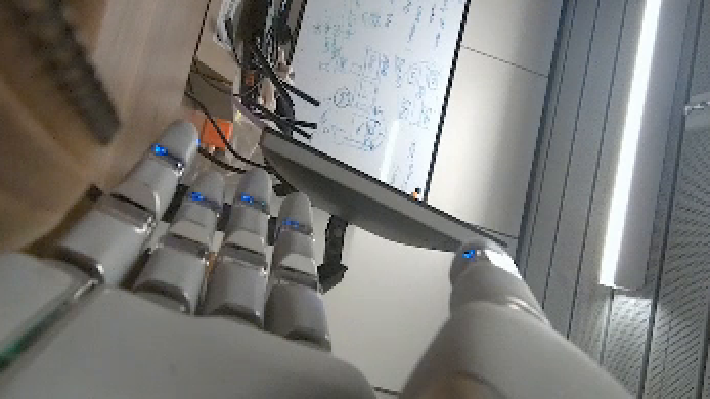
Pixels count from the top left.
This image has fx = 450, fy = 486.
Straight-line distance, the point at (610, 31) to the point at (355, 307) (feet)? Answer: distance from the point at (610, 31) to the point at (355, 307) is roughly 5.7 ft
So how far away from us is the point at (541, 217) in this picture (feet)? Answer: Seen from the camera, the point at (541, 217) lies at a depth of 7.8 ft.
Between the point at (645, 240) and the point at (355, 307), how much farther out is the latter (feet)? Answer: The range offset of the point at (355, 307) beyond the point at (645, 240) is 1.8 ft.
